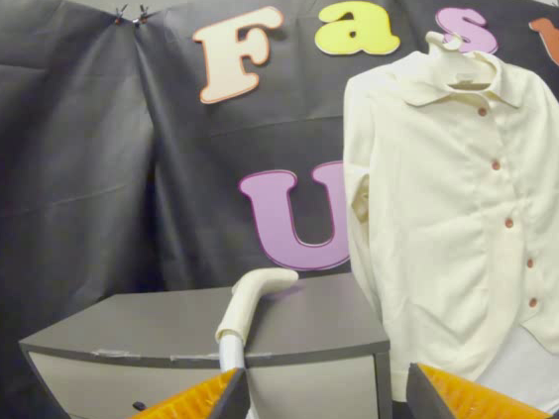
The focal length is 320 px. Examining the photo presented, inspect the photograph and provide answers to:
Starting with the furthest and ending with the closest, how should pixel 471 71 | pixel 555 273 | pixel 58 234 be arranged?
pixel 58 234 > pixel 471 71 > pixel 555 273

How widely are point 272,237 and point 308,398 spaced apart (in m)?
0.57

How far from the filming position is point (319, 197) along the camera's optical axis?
803 millimetres

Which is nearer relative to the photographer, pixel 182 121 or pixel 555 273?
pixel 555 273

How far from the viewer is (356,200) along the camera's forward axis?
0.44 metres

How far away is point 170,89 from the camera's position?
0.81 metres

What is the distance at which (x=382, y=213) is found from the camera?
0.42m

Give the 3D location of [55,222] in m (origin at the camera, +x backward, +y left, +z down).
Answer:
(-0.586, 0.492, 0.017)

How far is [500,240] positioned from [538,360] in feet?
0.88

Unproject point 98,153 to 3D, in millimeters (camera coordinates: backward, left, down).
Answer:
(-679, 434, -161)

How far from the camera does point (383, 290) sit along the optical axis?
416 millimetres

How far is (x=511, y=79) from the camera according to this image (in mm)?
413

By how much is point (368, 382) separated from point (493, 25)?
1.13 meters

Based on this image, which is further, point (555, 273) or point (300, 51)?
point (300, 51)

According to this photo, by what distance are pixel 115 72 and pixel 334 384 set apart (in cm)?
96.3

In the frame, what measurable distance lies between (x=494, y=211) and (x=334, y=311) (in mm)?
279

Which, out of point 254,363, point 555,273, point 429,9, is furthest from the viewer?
point 429,9

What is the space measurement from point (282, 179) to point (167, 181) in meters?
0.30

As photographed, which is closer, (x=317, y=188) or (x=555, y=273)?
(x=555, y=273)

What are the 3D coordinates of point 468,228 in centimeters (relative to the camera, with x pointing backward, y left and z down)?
(-39.4, -25.9, 2.6)

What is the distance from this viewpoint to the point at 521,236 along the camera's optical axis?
1.244ft

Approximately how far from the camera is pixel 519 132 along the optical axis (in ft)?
1.30

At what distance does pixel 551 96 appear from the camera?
410 mm
